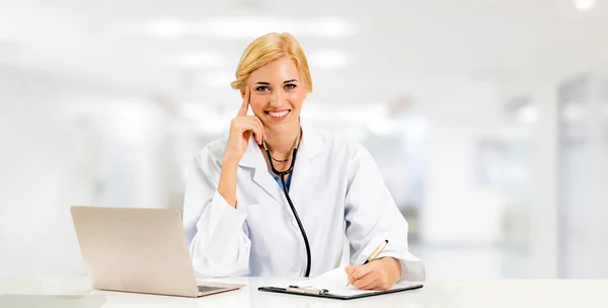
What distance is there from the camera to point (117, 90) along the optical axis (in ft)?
15.7

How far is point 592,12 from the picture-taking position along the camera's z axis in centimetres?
485

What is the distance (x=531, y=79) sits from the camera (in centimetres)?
484

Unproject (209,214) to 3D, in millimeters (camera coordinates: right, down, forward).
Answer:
(-282, 179, 2406)

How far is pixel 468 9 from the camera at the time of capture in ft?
15.5

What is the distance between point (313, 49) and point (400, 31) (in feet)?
1.72

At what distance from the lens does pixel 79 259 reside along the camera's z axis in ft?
15.7

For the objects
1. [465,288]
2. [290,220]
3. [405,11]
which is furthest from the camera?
[405,11]

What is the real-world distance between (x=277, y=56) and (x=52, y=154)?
8.67 feet

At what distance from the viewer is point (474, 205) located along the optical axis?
486cm

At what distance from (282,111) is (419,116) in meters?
2.37

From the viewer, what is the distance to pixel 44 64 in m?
4.82

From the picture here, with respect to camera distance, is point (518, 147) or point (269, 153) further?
point (518, 147)

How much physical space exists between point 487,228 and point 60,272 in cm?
255

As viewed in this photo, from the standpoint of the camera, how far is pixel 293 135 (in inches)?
105

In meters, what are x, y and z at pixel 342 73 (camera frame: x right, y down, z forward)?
(0.23, -0.48, 4.81)

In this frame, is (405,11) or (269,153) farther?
(405,11)

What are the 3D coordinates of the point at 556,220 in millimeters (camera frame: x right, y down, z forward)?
(1525, 400, 4879)

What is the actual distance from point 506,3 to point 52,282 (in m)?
3.37

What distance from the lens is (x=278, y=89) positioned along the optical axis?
8.38 ft

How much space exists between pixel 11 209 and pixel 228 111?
141cm

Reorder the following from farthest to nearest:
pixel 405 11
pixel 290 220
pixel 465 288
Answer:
1. pixel 405 11
2. pixel 290 220
3. pixel 465 288

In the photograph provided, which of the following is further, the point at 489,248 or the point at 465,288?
the point at 489,248
